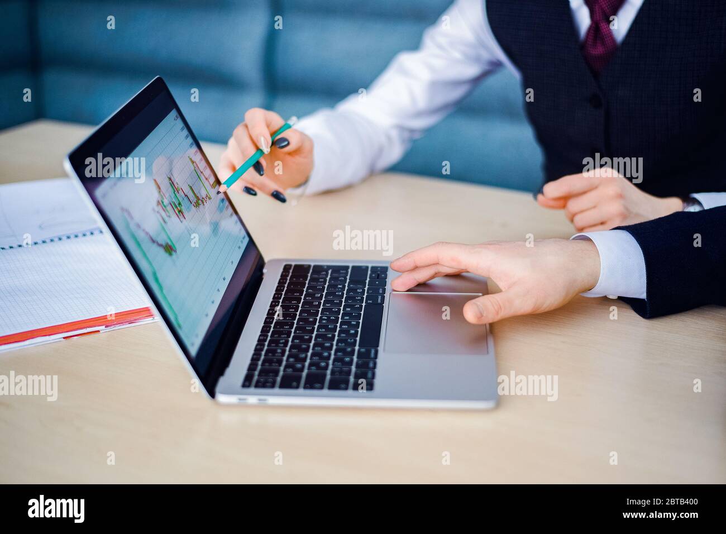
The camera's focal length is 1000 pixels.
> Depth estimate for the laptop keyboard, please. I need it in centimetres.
Around 80.2 centimeters.
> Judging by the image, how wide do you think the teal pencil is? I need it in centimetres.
Close to 0.9 centimeters.
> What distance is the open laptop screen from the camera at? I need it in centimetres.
77.5 centimeters, roughly.
